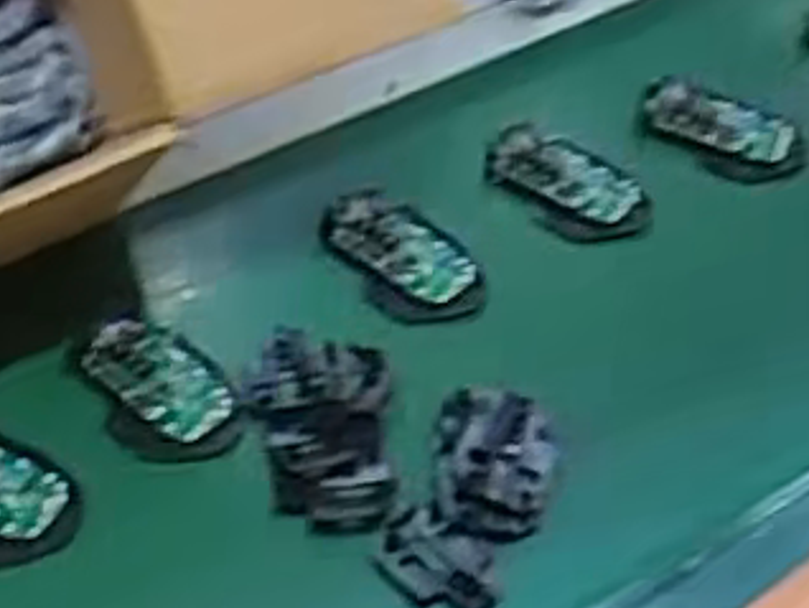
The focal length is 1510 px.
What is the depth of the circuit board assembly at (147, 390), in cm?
86.8
